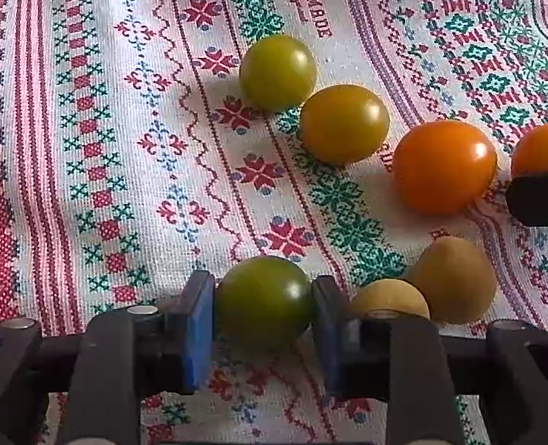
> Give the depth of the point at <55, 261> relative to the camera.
6.7 in
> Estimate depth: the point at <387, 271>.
7.2 in
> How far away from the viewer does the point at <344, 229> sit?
7.6 in
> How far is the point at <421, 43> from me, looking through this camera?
9.5 in
